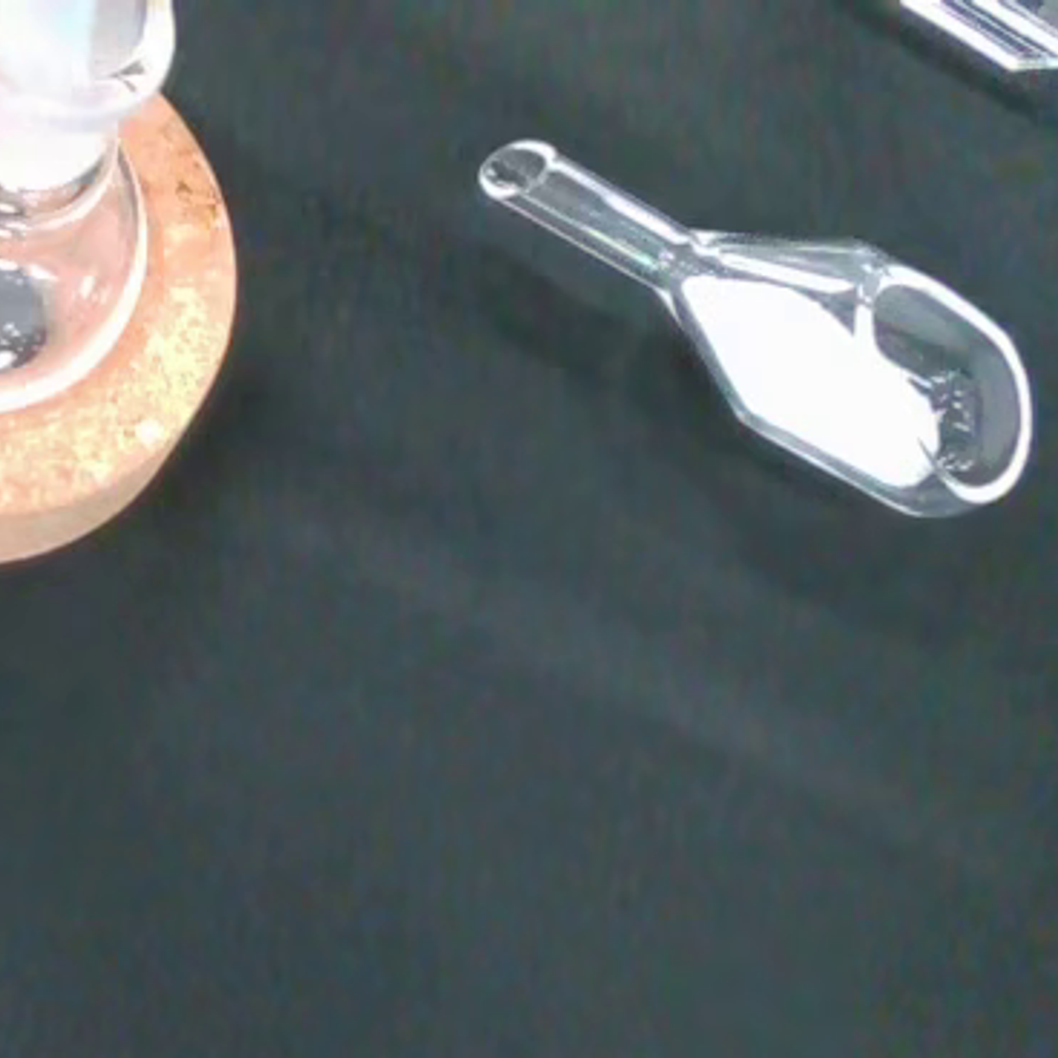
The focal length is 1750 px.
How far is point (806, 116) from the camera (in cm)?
33.2
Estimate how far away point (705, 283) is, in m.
0.30
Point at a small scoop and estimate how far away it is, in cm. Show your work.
Position in the image: (855, 360)
Edge pixels: (486, 162), (1028, 458)
Span in the image = sqrt((1028 - 486)^2 + (458 - 162)^2) = 618 px
Real span: about 10.8 cm
Distance from the camera = focal length * real span / span in the image = 1750 * 10.8 / 618 = 30.6 cm
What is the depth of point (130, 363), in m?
0.25
